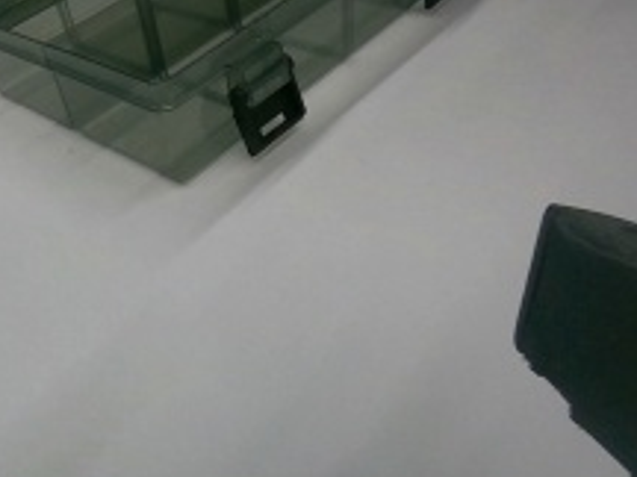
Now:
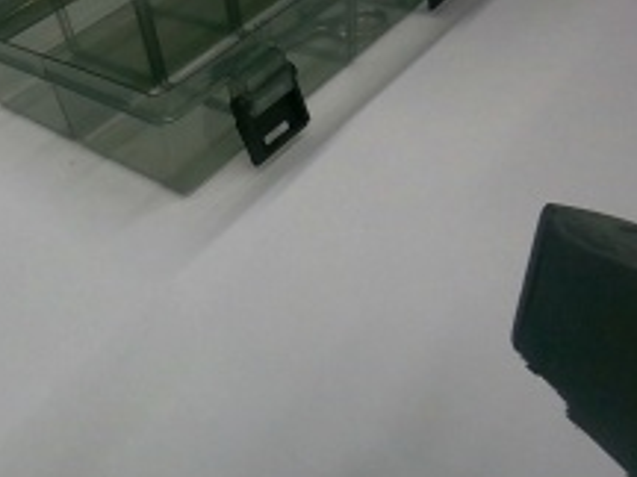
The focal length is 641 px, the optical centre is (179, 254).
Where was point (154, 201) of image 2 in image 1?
[151, 190]
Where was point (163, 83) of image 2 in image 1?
[162, 75]
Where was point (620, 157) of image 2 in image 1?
[607, 154]
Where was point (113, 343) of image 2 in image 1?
[109, 325]
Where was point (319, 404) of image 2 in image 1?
[310, 386]
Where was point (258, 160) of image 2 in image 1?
[254, 151]
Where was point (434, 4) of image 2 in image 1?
[431, 3]
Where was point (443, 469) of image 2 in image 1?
[429, 448]
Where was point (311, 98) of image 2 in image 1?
[307, 92]
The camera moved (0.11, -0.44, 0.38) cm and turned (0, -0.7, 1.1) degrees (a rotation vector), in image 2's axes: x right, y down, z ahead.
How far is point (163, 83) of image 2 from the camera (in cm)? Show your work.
Same point in image 1: (162, 75)
Lens distortion: small
Without the rotation = (162, 75) rotated by (0, 0.7, -1.1) degrees = (166, 75)
Disparity in y = 75 - 83 = -8 px, too small to triangulate
Depth by eye ~ 27.5 cm
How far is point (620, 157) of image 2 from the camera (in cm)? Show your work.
Same point in image 1: (607, 154)
Lens distortion: small
Without the rotation = (607, 154) rotated by (0, 0.7, -1.1) degrees = (616, 145)
Disparity in y = 145 - 157 = -12 px
Pixels from centre = 145 - 254 = -109 px
Depth = (focal length * move down - pixels from centre * move ahead) / disparity = (641 * (-0.44) - (-109) * 0.38) / (-12) = (-282.04 - (-41.42)) / (-12) = -240.62 / (-12) = 20.1 cm
